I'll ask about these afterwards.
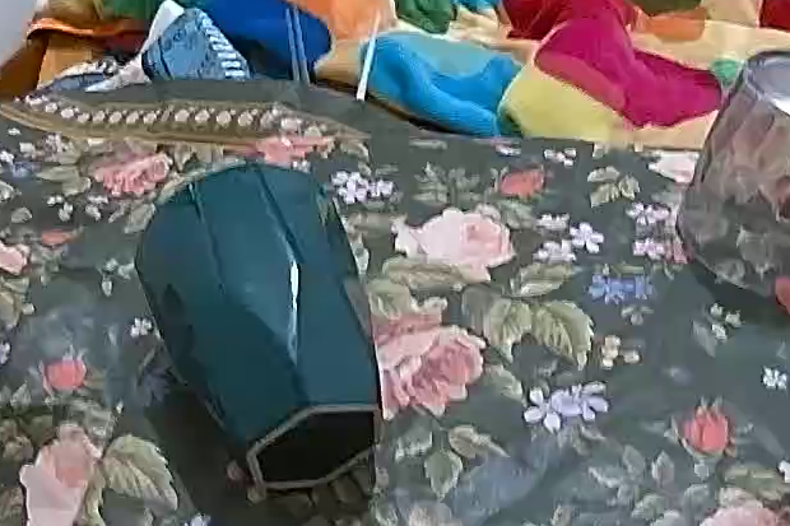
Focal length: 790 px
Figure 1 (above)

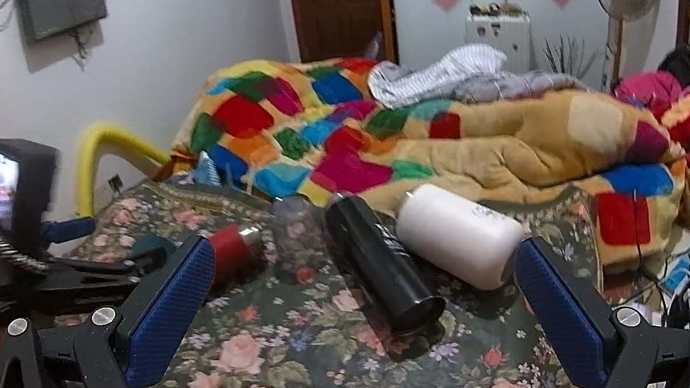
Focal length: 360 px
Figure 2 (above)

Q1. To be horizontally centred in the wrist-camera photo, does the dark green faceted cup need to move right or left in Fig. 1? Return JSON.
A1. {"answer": "right"}

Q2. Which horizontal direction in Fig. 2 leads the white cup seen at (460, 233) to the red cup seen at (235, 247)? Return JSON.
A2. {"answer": "left"}

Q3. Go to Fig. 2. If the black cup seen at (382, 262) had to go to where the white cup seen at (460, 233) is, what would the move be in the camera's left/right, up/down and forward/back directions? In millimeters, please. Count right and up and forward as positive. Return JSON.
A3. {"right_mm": 81, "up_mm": 29, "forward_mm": -2}

